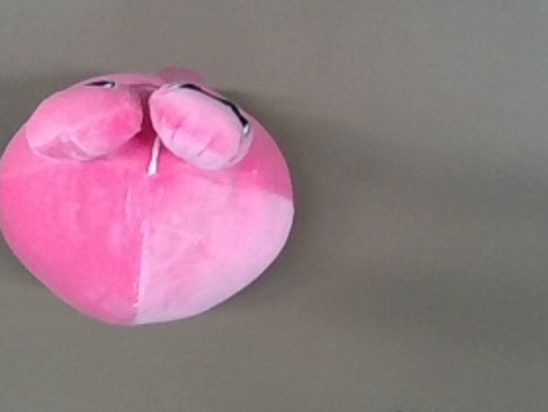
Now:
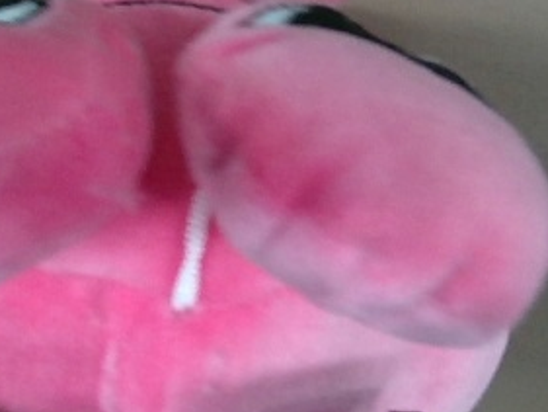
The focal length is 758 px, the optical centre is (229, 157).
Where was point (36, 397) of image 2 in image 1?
[102, 222]
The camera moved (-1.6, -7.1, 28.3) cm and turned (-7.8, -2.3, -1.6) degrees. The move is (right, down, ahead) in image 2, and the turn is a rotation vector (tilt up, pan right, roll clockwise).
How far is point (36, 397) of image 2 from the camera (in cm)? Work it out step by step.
Same point in image 1: (102, 222)
Lens distortion: small
Corrected for the turn = (102, 222) rotated by (7.8, 2.3, 1.6) degrees = (133, 115)
Disparity in y = 115 - 397 = -282 px
Pixels from centre = 115 - 157 = -42 px
Depth = (focal length × move down - pixels from centre × move ahead) / disparity = (758 × (-7.1) - (-42) × 28.3) / (-282) = (-5381.8 - (-1188.6)) / (-282) = -4193.2 / (-282) = 14.9 cm
